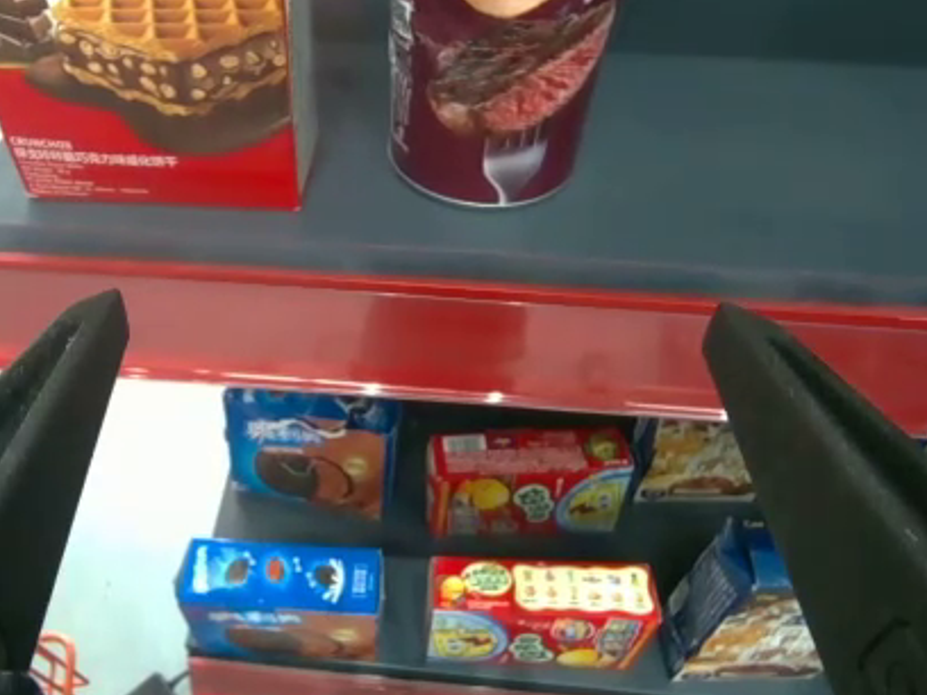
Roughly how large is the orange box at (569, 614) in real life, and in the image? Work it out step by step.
Real size ≈ 14.2 cm
Opposite edges: (433, 608), (660, 618)
Size in the image = sqrt((660 - 433)^2 + (618 - 608)^2) = 227 px
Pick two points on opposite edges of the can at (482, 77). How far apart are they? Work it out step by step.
Real size ≈ 5.9 cm
Opposite edges: (391, 77), (594, 77)
Size in the image = 594 - 391 = 203 px
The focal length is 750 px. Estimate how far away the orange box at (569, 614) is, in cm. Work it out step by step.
Distance from the camera = focal length * real size / size in the image = 750 * 14.2 / 227 = 46.9 cm
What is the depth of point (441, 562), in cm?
48.8
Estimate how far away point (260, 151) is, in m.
0.231
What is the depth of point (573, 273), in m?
0.228
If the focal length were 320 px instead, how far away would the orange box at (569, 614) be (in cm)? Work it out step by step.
Distance from the camera = focal length * real size / size in the image = 320 * 14.2 / 227 = 20.0 cm
